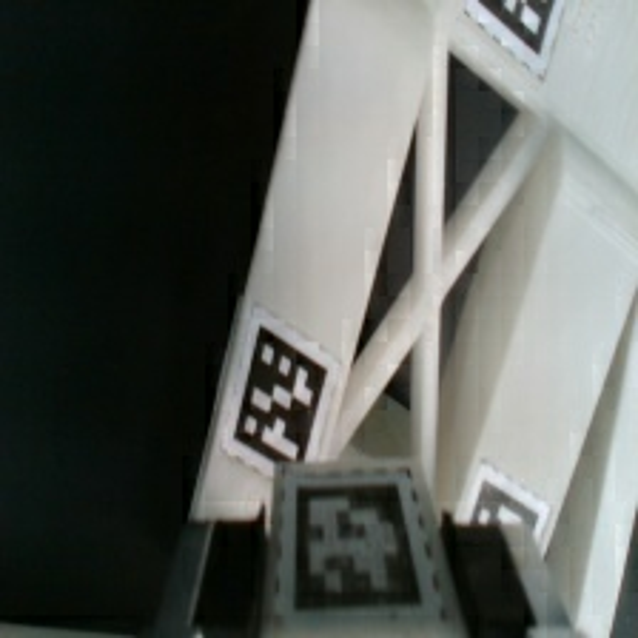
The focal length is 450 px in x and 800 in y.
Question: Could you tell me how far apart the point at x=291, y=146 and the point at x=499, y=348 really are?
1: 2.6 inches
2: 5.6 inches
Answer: 1

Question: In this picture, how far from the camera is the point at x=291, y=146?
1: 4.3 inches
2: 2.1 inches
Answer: 1

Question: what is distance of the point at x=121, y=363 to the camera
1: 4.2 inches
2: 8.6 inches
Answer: 2

